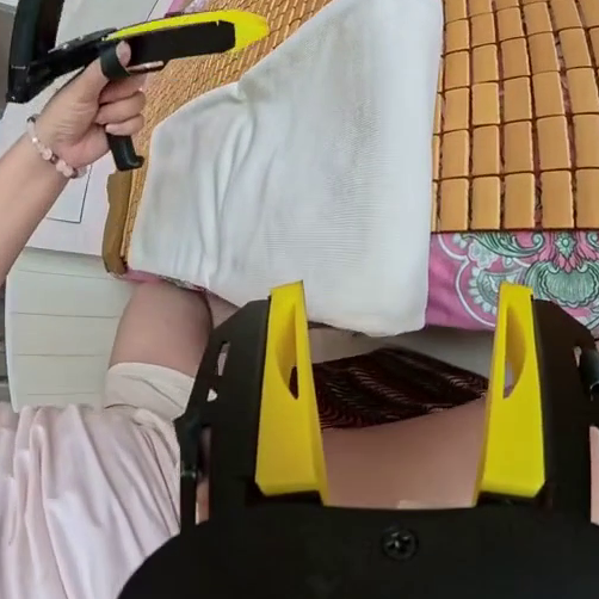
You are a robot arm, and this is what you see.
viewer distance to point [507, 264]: 19.5 centimeters
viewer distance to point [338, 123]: 25.9 centimeters
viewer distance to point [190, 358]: 53.9 centimeters
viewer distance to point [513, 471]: 5.3 centimeters
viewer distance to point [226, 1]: 69.3 centimeters
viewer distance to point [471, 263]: 21.5 centimeters
